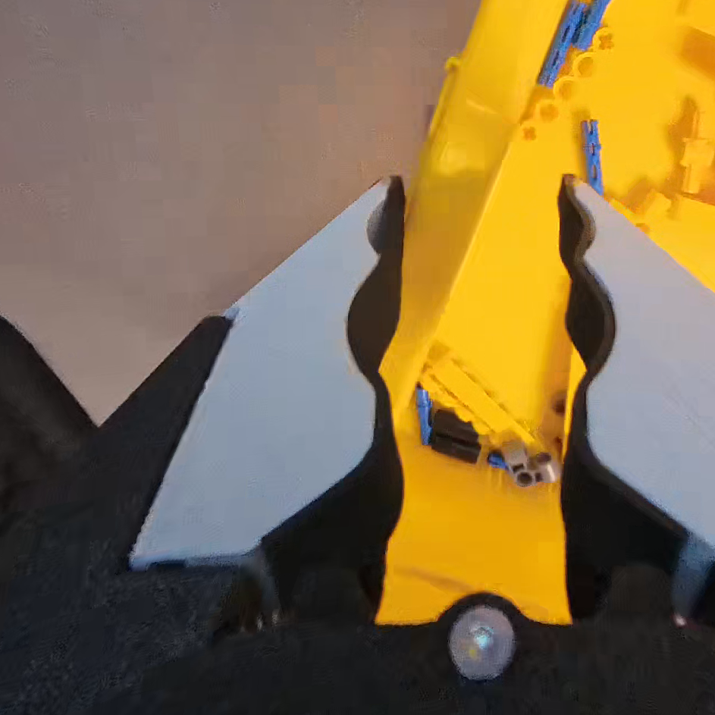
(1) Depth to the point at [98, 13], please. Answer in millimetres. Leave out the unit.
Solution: 179
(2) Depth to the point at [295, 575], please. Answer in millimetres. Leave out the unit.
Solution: 72
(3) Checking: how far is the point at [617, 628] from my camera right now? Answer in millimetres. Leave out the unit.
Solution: 54
